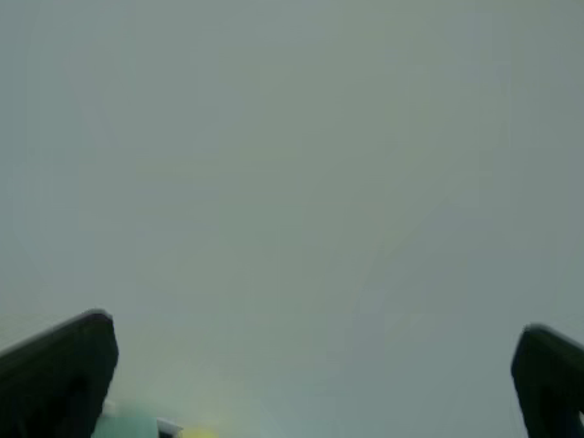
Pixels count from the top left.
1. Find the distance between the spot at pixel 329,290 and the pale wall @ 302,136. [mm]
161 mm
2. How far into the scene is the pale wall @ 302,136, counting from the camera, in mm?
412 mm
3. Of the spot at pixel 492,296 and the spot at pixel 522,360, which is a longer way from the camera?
The spot at pixel 492,296
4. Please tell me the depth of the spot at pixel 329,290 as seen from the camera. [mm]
441 mm
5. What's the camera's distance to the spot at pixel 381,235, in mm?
422 mm
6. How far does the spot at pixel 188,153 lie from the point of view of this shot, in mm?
412 mm
